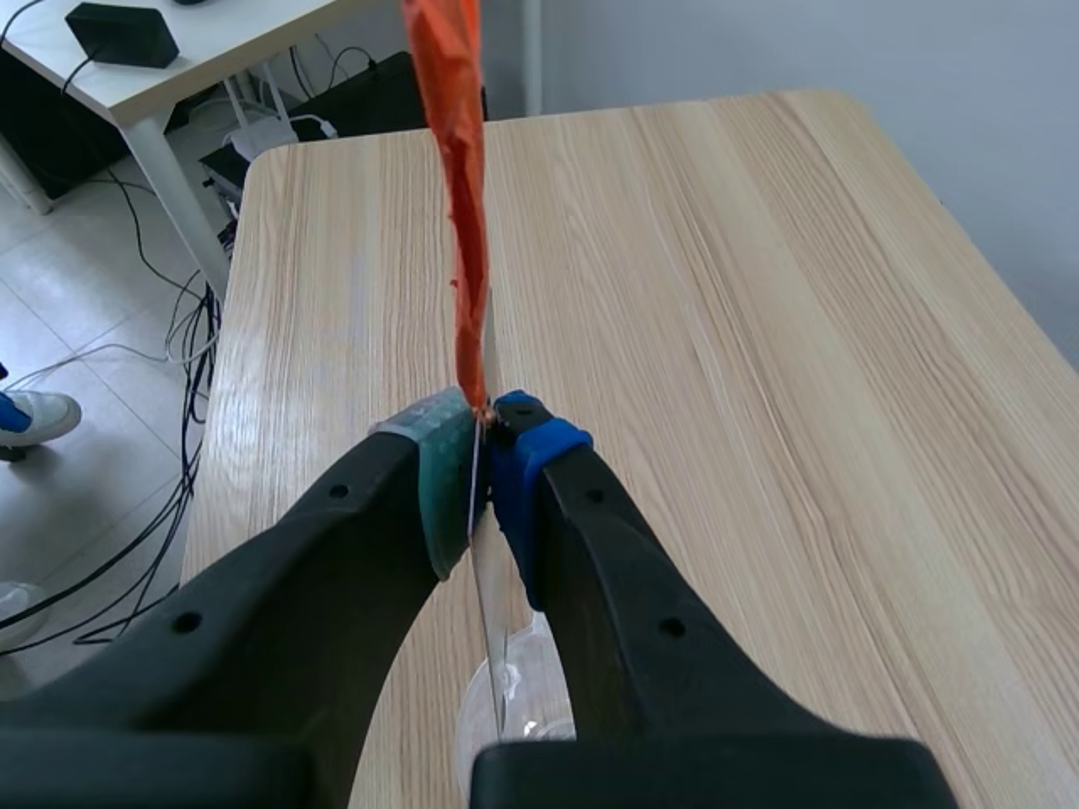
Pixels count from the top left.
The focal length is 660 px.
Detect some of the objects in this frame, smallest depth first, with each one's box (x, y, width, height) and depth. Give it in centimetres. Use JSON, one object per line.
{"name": "black box", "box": [66, 3, 113, 64], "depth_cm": 67.6}
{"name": "white desk", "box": [3, 0, 361, 297], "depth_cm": 74.1}
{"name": "white power adapter", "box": [229, 118, 69, 44], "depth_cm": 102.0}
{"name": "white shoe", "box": [0, 581, 49, 68], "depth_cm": 109.8}
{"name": "white shoe", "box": [0, 391, 81, 57], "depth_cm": 122.8}

